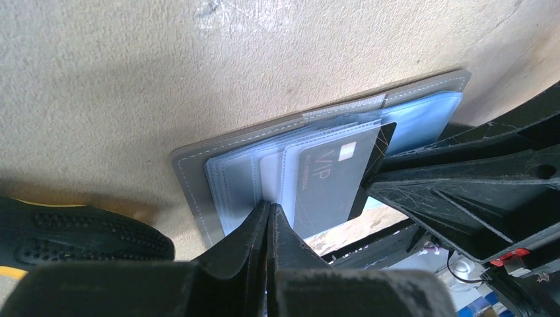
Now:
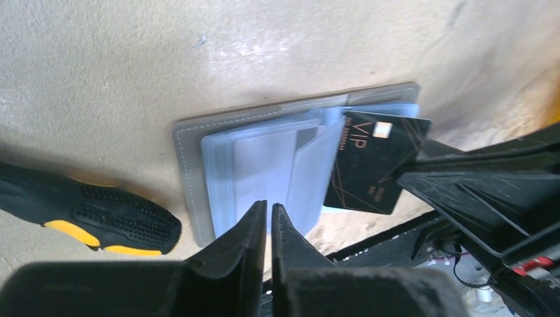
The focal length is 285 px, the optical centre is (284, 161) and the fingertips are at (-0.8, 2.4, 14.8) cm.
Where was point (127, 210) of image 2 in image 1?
[101, 241]
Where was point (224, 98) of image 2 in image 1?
[237, 91]
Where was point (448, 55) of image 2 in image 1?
[503, 42]
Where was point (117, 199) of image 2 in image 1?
[87, 226]
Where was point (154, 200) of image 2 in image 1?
[138, 216]
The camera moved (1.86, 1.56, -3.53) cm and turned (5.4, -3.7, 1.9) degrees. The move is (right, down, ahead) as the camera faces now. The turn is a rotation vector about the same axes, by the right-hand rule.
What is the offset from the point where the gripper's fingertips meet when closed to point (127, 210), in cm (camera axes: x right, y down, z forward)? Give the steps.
Same point in image 1: (101, 241)
Lens distortion: small
Without the rotation = (101, 241) rotated by (-5.4, 3.7, -1.9) degrees = (124, 273)
Disparity in y = 273 − 210 = 63 px
Pixels from centre = 273 − 161 = 112 px
Depth = (focal length × move down − pixels from centre × move ahead) / disparity = (285 × 1.56 − 112 × (-3.53)) / 63 = (444.6 − (-395.36)) / 63 = 839.96 / 63 = 13.3 cm
Right of the camera = (x − centre x) × depth / focal length = (127 − 284) × 13.3 / 285 = -7.3 cm
Down from the camera = (y − centre y) × depth / focal length = (210 − 161) × 13.3 / 285 = 2.3 cm
Offset = (right, down, depth) − fingertips = (-7.3, 2.3, 13.3) − (-0.8, 2.4, 14.8) = (-6.5, -0.1, -1.5) cm
Is that point where the fingertips would close? no
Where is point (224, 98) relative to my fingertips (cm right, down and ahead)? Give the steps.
Same point in image 1: (237, 91)
Lens distortion: small
Without the rotation = (237, 91) rotated by (-5.4, 3.7, -1.9) degrees = (255, 121)
Disparity in x = 255 − 224 = 31 px
Pixels from centre = 255 − 284 = -29 px
Depth = (focal length × move right − pixels from centre × move ahead) / disparity = (285 × 1.86 − (-29) × (-3.53)) / 31 = (530.1 − 102.37) / 31 = 427.73 / 31 = 13.8 cm
Right of the camera = (x − centre x) × depth / focal length = (224 − 284) × 13.8 / 285 = -2.9 cm
Down from the camera = (y − centre y) × depth / focal length = (98 − 161) × 13.8 / 285 = -3.1 cm
Offset = (right, down, depth) − fingertips = (-2.9, -3.1, 13.8) − (-0.8, 2.4, 14.8) = (-2.1, -5.5, -1.0) cm
Is that point where the fingertips would close? no
